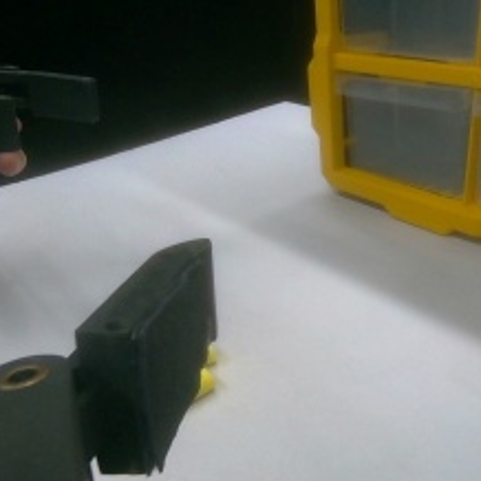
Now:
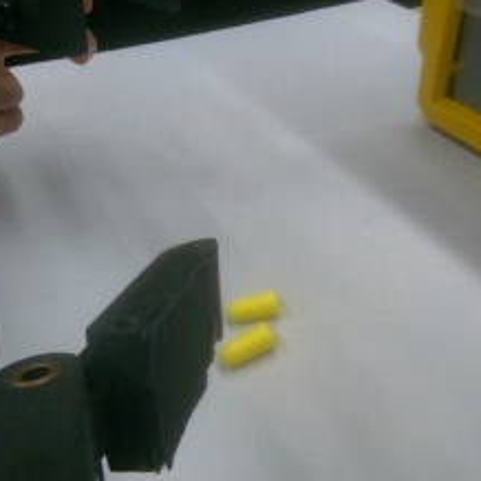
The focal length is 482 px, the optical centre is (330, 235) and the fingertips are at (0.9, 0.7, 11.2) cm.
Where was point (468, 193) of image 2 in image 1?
[376, 239]
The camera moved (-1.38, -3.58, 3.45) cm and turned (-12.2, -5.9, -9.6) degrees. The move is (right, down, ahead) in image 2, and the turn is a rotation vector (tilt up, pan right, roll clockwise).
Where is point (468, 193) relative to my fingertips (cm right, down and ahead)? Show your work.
Match in image 1: (376, 239)
Lens distortion: small
Corrected for the turn = (376, 239) rotated by (12.2, 5.9, 9.6) degrees = (436, 147)
Disparity in y = 147 - 193 = -46 px
Pixels from centre = 147 - 235 = -88 px
Depth = (focal length × move down - pixels from centre × move ahead) / disparity = (482 × (-3.58) - (-88) × 3.45) / (-46) = (-1725.56 - (-303.6)) / (-46) = -1421.96 / (-46) = 30.9 cm
Right of the camera = (x - centre x) × depth / focal length = (468 - 330) × 30.9 / 482 = 8.8 cm
Down from the camera = (y - centre y) × depth / focal length = (193 - 235) × 30.9 / 482 = -2.7 cm
From the fingertips = (right, down, depth) - fingertips = (8.8, -2.7, 30.9) - (0.9, 0.7, 11.2) = (7.9, -3.4, 19.7) cm
If I closed now, would that point be between the fingertips? no
